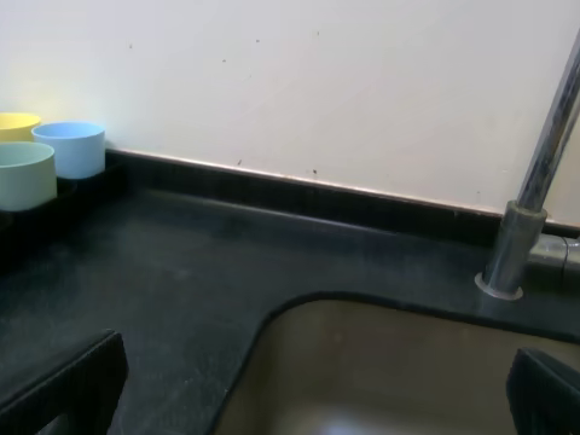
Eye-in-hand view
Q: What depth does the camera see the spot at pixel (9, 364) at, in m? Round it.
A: 0.30 metres
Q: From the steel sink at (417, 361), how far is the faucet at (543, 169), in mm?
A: 213 millimetres
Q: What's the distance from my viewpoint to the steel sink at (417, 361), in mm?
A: 328 millimetres
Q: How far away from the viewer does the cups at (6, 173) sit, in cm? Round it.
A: 40 centimetres
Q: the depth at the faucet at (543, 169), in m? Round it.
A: 0.35 metres
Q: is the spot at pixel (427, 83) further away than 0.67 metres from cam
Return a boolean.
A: False
